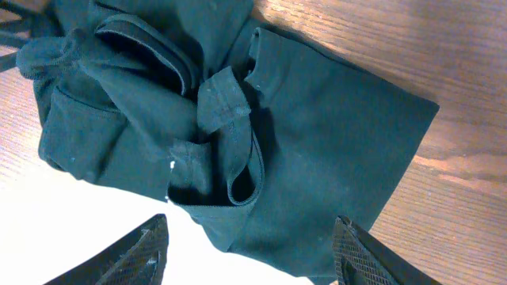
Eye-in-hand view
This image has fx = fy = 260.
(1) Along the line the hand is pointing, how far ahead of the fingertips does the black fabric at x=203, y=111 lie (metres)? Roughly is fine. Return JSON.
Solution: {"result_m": 0.12}
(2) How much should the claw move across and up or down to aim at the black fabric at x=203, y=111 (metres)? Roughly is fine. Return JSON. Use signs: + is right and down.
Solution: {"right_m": -0.04, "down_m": -0.01}
